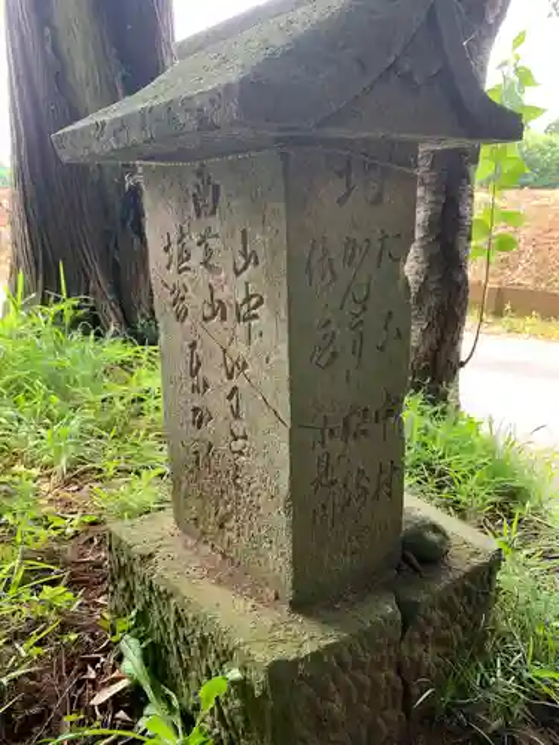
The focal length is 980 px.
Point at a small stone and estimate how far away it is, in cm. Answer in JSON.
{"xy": [425, 540], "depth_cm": 137.2}
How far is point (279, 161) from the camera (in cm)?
109.5
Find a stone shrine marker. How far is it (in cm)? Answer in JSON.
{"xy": [283, 361], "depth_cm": 116.4}
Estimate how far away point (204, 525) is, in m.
1.37
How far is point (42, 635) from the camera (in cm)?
140.6
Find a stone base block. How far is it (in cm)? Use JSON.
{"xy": [443, 610], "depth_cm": 133.7}
